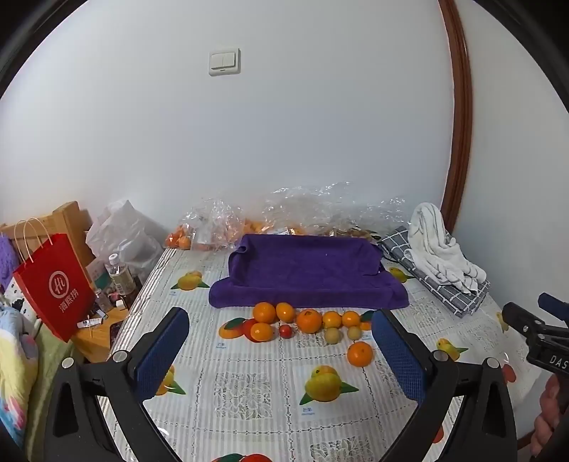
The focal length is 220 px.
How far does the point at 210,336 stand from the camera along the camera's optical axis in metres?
0.333

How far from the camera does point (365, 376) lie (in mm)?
270

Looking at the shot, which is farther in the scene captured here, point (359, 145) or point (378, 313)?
point (359, 145)

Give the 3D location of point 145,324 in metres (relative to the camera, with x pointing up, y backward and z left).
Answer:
(-0.146, -0.332, 0.255)

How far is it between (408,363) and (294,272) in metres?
0.414

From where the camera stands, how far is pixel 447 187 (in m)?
0.626

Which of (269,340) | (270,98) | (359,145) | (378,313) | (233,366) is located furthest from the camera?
(359,145)

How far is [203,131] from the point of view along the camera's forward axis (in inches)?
20.93

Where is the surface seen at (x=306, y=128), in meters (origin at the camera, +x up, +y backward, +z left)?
(0.329, -0.545, -0.070)

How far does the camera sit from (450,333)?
12.43 inches

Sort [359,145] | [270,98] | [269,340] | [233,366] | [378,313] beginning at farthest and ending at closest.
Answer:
[359,145] > [270,98] > [269,340] > [233,366] > [378,313]

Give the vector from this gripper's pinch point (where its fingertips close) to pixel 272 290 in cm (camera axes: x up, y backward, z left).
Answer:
(-4.4, -25.4, 1.6)

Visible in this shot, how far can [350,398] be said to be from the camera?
241mm

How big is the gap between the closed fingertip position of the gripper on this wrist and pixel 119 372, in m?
0.098

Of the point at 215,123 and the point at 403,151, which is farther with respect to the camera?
the point at 403,151

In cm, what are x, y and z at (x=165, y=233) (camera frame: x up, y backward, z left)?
(4.5, -68.6, 40.3)

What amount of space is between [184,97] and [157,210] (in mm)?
379

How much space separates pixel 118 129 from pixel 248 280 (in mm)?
648

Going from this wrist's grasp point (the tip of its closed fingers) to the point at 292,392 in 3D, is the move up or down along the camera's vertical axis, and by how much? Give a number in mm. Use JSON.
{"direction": "down", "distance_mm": 166}

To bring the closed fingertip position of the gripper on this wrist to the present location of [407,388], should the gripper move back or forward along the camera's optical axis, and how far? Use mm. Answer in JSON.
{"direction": "back", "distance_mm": 67}

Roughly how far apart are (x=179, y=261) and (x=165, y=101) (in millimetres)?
476

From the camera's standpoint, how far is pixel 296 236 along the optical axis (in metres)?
0.559

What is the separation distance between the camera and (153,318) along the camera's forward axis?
0.350 metres

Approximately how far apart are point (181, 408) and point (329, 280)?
375 millimetres

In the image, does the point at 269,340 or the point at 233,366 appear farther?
the point at 269,340

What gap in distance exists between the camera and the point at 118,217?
1.575 feet

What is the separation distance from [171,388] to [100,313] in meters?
0.514
